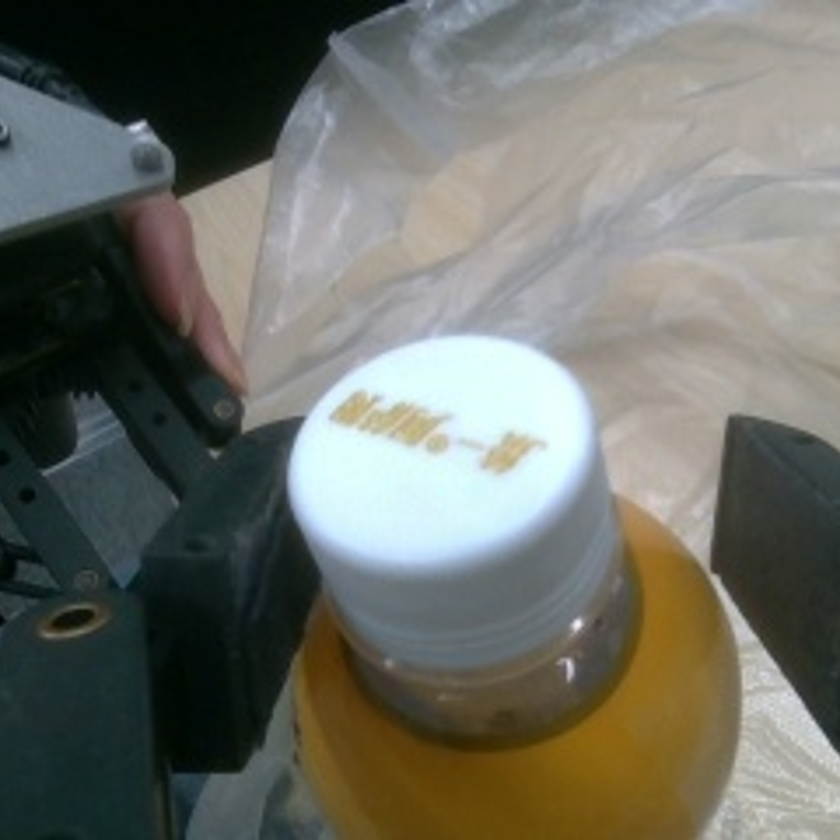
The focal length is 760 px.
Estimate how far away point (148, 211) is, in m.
0.19
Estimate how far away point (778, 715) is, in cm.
20.3
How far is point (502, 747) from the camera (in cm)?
6.6
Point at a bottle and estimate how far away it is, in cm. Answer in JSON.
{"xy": [516, 698], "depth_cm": 6.3}
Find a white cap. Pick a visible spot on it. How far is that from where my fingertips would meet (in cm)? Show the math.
Where the fingertips would meet: at (511, 465), depth ≈ 11.2 cm
White cap: at (449, 488), depth ≈ 6.5 cm
Ahead = object depth - fingertip depth = 6.5 - 11.2 = -4.7 cm
Right of the fingertips ≈ -0.9 cm
Down from the fingertips ≈ -0.1 cm
Straight-line distance = √(ahead² + right² + down²) = √((-4.7)² + (-0.9)² + (-0.1)²) = 4.8 cm
